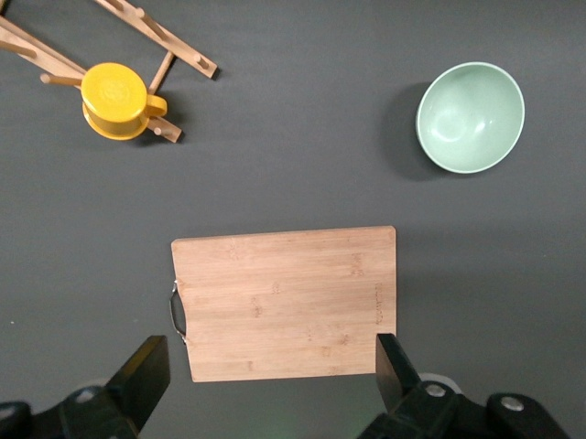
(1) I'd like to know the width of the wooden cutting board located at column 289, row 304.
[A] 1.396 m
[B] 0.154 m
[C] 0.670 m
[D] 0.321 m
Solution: D
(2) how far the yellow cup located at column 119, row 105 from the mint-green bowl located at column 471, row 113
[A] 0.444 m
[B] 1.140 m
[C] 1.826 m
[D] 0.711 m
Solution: A
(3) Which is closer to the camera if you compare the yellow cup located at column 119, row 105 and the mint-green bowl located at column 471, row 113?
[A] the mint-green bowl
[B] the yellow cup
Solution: B
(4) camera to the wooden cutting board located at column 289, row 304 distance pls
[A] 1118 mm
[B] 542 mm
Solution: B
